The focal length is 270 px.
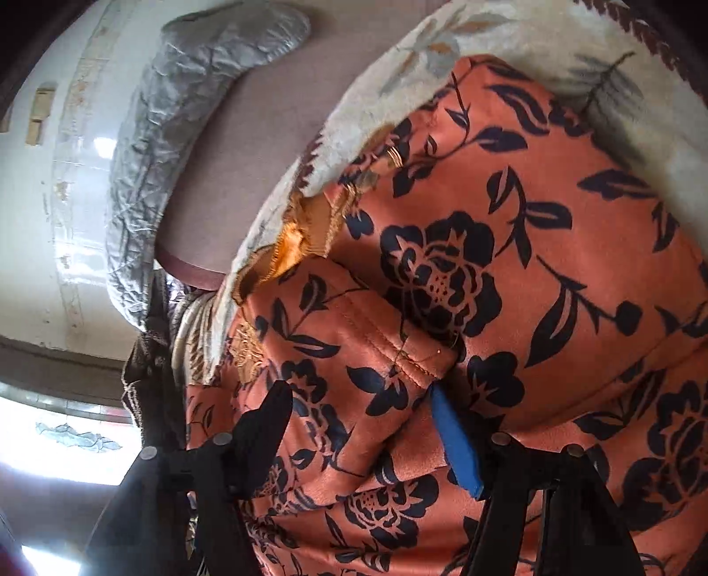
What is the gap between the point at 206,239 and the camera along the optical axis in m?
0.41

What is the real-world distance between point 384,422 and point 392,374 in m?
0.02

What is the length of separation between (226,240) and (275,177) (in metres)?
0.15

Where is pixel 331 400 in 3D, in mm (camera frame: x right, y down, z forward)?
(-13, 42, 125)

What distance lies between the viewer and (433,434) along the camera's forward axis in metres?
0.11

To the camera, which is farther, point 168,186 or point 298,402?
point 168,186

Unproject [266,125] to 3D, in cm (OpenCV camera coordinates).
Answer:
(-12.6, -25.2, 28.9)

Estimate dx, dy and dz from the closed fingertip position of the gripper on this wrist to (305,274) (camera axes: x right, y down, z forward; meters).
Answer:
(-0.031, -0.058, 0.021)

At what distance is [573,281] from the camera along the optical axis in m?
0.08

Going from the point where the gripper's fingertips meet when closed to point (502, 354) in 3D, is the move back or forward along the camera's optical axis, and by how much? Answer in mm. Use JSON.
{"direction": "back", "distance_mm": 33}

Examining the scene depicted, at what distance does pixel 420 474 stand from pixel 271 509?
167 mm

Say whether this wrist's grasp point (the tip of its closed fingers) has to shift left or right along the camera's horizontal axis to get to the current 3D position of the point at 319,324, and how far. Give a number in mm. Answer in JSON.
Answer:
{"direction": "left", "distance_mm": 21}

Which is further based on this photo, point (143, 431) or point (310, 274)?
point (143, 431)

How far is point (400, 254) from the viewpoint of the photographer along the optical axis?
0.447ft

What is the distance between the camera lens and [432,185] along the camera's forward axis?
0.13m

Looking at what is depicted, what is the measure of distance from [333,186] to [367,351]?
0.14m

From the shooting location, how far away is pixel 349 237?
0.532ft

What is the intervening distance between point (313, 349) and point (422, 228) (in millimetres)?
82

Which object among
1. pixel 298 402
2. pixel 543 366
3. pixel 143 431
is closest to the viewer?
pixel 543 366

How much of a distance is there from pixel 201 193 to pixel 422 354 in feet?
1.35

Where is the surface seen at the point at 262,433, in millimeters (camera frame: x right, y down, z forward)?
(-31, 39, 78)

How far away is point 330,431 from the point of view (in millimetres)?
124

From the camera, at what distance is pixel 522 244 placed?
9.6 centimetres

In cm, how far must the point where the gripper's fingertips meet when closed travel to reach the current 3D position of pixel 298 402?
3.5

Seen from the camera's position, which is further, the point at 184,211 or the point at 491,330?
the point at 184,211

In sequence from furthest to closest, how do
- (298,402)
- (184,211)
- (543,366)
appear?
(184,211) → (298,402) → (543,366)

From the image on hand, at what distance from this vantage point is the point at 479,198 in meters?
0.11
